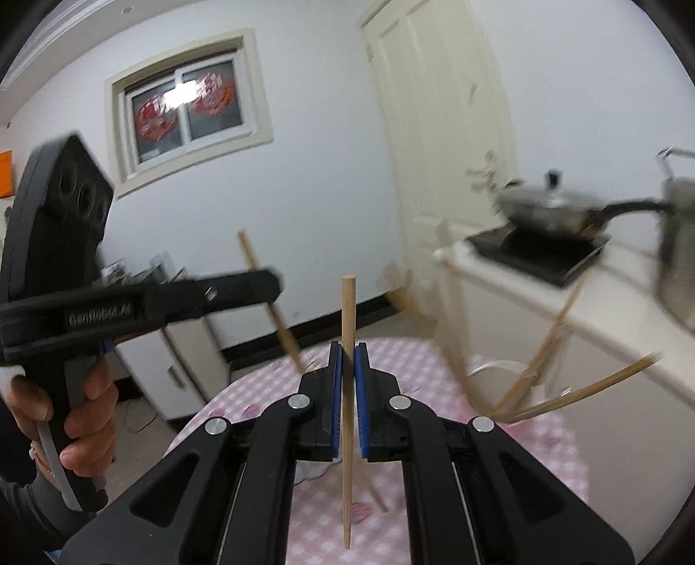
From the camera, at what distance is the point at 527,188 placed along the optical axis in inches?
22.16

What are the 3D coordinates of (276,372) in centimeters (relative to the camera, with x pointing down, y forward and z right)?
(16.0, 45.4, -12.6)

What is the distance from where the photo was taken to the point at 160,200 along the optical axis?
1240mm

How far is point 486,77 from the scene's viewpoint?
67.0cm

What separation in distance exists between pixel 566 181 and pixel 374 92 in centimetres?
128.3

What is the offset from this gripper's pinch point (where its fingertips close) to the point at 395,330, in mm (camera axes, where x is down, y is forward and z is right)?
(262, 1536, 308)

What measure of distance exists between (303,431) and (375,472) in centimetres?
25.5

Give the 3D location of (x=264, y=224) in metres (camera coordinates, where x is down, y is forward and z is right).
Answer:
(-0.344, 1.502, -0.479)

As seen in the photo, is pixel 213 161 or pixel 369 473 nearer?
pixel 369 473

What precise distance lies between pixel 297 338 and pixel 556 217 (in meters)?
1.643

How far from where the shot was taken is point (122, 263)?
1.242 metres

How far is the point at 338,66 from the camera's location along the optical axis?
128.2 centimetres

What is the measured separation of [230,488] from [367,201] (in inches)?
67.20

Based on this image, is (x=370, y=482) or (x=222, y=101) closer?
(x=370, y=482)

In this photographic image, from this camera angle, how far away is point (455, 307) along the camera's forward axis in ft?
2.015

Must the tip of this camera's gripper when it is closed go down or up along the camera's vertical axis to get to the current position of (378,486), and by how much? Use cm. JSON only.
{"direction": "down", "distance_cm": 18.8}

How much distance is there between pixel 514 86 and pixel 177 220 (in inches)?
68.56

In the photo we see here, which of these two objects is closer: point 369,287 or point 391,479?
point 391,479

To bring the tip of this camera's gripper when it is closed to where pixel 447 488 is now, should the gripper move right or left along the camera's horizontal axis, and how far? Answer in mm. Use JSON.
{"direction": "right", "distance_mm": 22}

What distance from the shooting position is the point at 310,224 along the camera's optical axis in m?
1.585

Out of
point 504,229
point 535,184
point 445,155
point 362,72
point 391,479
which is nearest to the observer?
point 391,479

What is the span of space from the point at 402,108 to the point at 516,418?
1.506 meters

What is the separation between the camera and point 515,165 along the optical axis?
753 mm

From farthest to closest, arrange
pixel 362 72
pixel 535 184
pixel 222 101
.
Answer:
1. pixel 362 72
2. pixel 222 101
3. pixel 535 184

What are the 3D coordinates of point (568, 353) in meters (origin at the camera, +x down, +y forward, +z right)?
(0.117, 0.323, 0.371)

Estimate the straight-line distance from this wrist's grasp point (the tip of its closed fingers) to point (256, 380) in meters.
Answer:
0.374

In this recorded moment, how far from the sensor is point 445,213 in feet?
4.079
